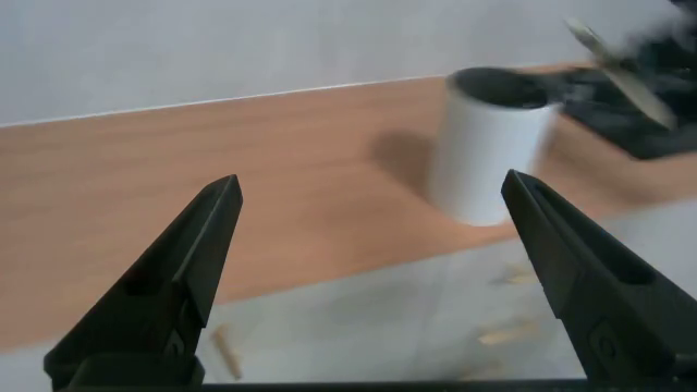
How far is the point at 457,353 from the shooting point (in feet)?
3.087

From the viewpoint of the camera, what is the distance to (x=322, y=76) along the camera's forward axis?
941 mm

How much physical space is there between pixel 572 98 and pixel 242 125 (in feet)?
2.703

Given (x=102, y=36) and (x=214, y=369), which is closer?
(x=214, y=369)

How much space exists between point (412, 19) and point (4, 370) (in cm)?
101.5

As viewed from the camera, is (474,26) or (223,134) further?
(474,26)

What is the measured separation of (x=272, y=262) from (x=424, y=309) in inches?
13.04

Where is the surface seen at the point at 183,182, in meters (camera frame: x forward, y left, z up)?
(0.632, 0.293, 0.031)

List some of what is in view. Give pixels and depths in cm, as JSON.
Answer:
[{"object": "holder", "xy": [486, 147], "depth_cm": 46.5}]

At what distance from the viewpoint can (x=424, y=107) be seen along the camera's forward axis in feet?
2.835

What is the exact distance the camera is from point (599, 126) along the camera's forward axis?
2.628ft

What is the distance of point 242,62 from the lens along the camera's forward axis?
0.858 m

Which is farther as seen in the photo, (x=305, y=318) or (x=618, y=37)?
(x=618, y=37)

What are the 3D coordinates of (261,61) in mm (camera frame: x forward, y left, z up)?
(871, 211, 341)

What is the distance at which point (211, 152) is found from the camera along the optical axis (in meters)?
0.707

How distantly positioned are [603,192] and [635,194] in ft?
0.194

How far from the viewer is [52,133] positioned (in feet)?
2.513

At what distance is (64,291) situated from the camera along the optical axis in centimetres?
45.7
